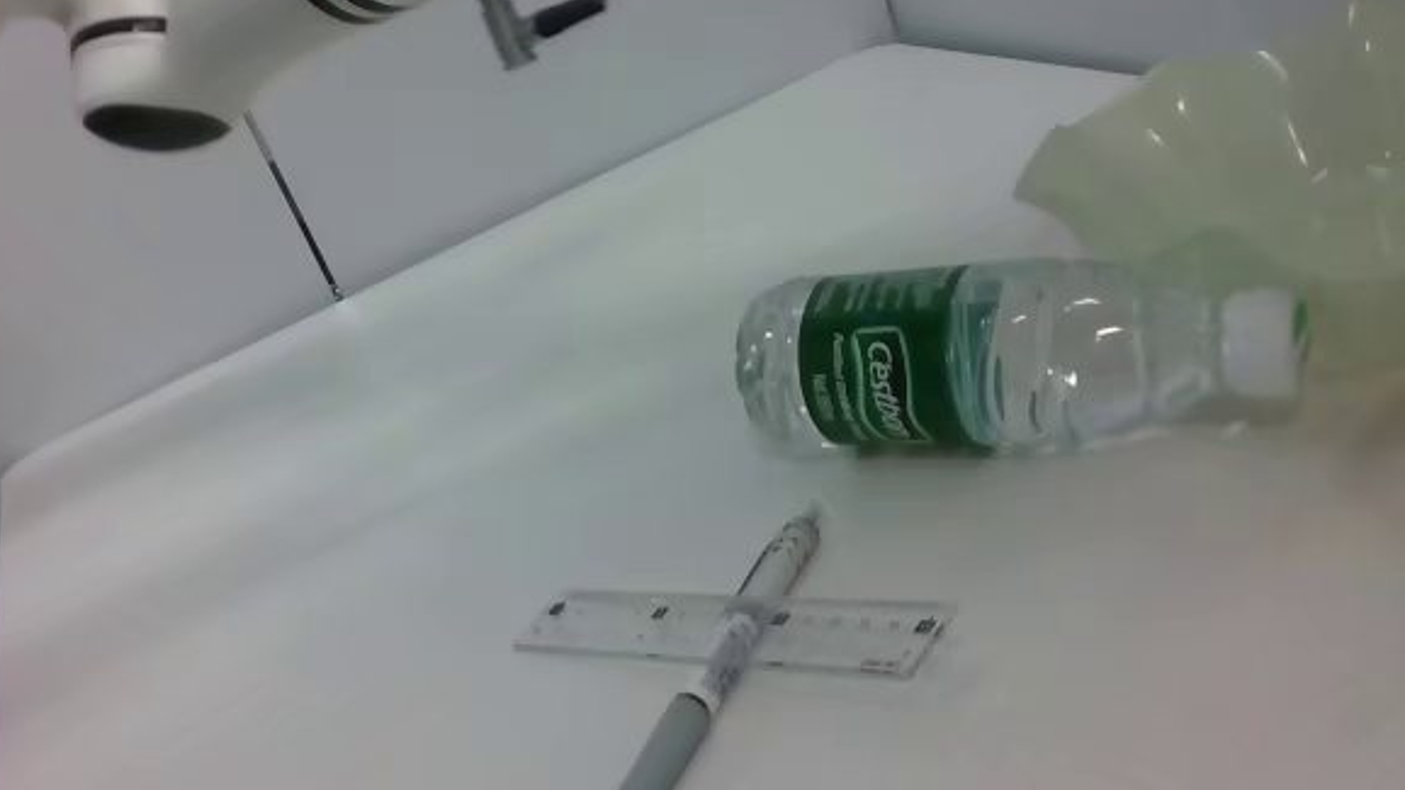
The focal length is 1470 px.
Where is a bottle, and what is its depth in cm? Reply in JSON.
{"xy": [1041, 353], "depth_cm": 43.3}
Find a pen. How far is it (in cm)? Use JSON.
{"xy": [689, 713], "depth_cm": 39.8}
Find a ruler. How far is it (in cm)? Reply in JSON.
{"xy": [861, 638], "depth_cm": 40.6}
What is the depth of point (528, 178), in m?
0.905
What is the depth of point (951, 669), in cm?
39.1
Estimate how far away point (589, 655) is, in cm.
45.6
